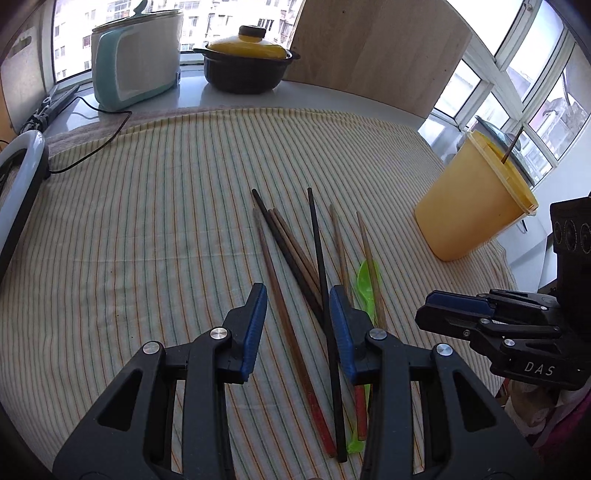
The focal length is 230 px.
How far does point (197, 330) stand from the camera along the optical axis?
13.5 cm

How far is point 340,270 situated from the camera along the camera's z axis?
19.1 cm

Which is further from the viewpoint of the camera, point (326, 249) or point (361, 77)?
point (361, 77)

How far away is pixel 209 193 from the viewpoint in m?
0.198

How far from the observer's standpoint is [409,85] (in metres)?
0.500

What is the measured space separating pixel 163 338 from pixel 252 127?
25.9 centimetres

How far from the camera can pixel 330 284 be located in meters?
0.187

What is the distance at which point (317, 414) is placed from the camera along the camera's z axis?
12.3 cm

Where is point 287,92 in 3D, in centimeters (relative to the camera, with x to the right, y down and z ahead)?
(-1.7, -27.5, 38.0)

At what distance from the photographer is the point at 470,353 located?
18.4 centimetres

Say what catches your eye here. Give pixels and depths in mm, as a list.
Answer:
- table (148, 207): 170 mm

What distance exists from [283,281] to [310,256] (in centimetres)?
3.4

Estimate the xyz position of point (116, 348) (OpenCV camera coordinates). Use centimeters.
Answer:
(-12.4, 7.9, 10.5)

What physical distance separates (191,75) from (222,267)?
0.404 m

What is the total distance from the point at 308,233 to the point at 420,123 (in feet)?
2.049

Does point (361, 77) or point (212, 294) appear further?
point (361, 77)

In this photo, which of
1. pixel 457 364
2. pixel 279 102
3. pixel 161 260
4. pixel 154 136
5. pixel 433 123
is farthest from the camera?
pixel 433 123

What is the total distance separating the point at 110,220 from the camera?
151mm
